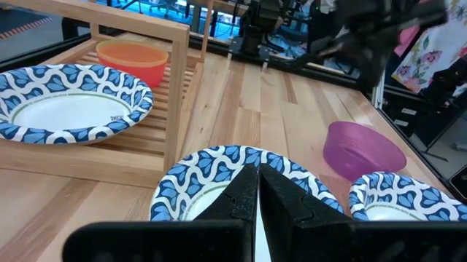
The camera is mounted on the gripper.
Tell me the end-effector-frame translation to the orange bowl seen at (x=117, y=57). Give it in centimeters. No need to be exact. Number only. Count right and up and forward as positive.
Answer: (-22, 4, 34)
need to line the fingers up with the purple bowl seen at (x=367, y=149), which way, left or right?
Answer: right
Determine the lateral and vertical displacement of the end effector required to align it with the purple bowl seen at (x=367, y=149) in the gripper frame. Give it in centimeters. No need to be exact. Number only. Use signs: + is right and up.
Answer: (21, -10)
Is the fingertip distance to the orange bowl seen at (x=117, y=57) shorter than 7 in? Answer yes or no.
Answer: no
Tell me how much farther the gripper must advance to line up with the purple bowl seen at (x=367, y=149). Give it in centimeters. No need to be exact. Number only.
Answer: 27
